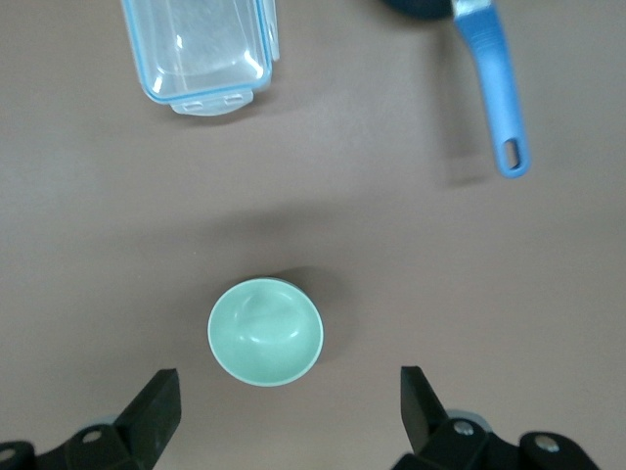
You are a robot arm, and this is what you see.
L/R of the green bowl located at <265, 332> w.r.t. gripper: left
the green bowl located at <265, 332> distance along gripper axis (cm): 31.2
